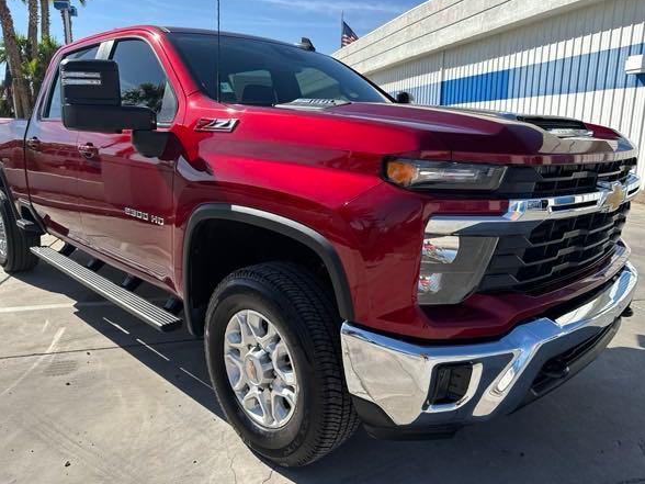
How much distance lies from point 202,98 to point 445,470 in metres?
2.04

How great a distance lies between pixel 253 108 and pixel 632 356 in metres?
2.90

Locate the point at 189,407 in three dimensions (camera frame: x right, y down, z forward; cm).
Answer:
(-71, 88, 290)

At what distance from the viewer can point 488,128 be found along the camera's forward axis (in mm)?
1864

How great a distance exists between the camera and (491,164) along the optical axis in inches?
70.8

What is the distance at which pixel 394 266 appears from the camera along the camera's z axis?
180 centimetres

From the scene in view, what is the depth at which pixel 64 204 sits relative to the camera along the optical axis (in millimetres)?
3819

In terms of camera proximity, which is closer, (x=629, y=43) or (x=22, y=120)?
(x=22, y=120)

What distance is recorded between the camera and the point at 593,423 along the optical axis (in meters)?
2.80

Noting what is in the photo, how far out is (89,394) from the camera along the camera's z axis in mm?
3010

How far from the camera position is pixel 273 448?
7.62 ft

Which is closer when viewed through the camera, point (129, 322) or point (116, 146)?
point (116, 146)

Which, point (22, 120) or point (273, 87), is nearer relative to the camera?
point (273, 87)

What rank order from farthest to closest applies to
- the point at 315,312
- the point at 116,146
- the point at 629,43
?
the point at 629,43 → the point at 116,146 → the point at 315,312

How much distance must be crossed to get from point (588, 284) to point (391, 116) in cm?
107

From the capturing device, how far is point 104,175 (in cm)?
316

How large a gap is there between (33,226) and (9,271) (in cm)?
100

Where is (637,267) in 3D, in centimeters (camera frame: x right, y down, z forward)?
(318, 25, 556)

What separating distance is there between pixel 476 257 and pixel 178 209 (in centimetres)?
146

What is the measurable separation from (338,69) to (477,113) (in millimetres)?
1590

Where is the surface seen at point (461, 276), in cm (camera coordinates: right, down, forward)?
(46, 11, 180)

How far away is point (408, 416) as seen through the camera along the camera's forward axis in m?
1.87

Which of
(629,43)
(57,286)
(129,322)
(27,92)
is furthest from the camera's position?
(27,92)
